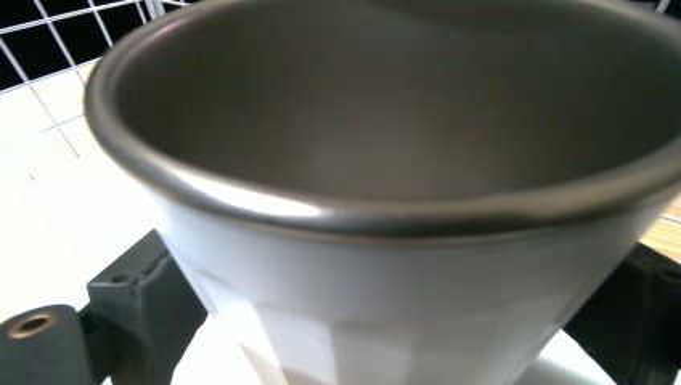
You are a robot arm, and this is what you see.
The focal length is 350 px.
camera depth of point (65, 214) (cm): 19.5
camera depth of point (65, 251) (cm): 17.5
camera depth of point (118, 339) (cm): 6.4
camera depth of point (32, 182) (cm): 21.9
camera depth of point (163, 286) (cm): 6.7
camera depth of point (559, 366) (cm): 11.5
